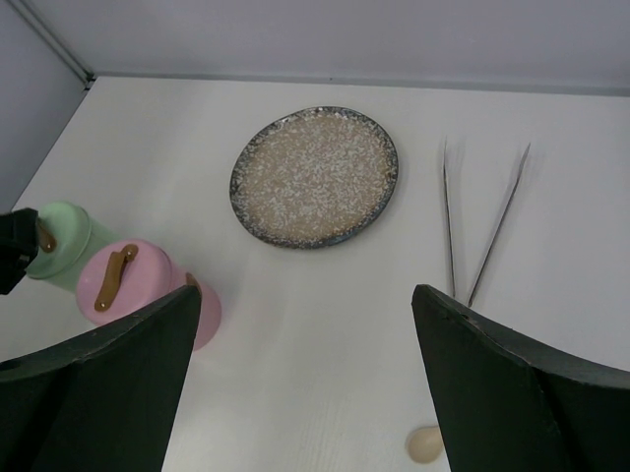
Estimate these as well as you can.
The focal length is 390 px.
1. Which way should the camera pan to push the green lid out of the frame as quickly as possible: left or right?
Right.
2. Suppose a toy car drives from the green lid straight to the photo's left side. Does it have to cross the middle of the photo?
No.
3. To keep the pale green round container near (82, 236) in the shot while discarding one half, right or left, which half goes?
Right.
